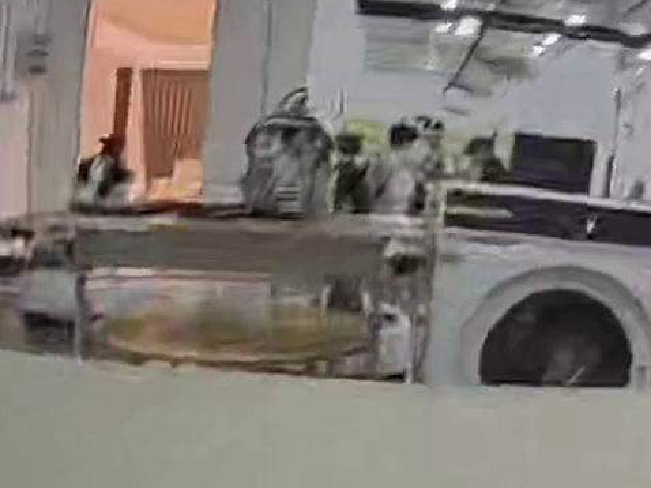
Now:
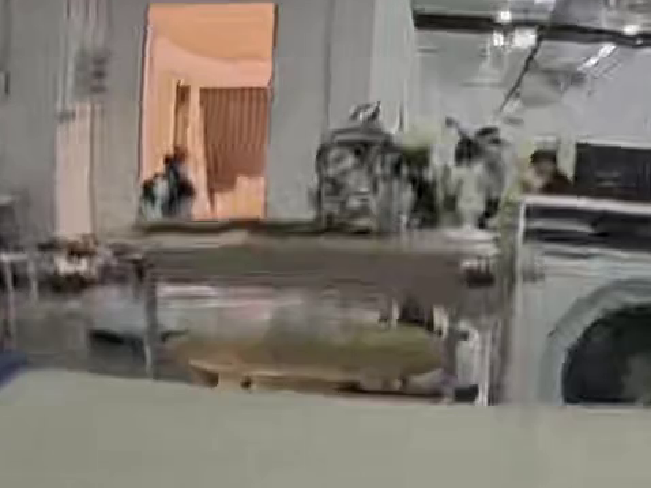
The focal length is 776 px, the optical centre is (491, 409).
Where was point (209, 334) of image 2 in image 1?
[137, 316]
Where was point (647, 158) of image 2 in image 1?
[586, 149]
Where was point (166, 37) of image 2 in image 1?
[108, 19]
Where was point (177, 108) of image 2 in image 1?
[117, 90]
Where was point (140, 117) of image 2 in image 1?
[80, 99]
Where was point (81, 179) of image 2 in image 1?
[18, 160]
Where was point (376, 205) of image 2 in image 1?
[303, 189]
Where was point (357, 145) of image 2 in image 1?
[285, 129]
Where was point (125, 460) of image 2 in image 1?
[49, 432]
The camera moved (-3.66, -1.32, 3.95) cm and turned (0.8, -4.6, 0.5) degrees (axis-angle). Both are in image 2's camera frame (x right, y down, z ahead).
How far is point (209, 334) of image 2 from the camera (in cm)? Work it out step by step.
Same point in image 1: (137, 316)
Lens distortion: too large to triangulate
Depth by eye ≈ 209.2 cm
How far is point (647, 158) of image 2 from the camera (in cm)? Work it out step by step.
Same point in image 1: (586, 149)
Lens distortion: too large to triangulate
Depth by eye ≈ 837.8 cm
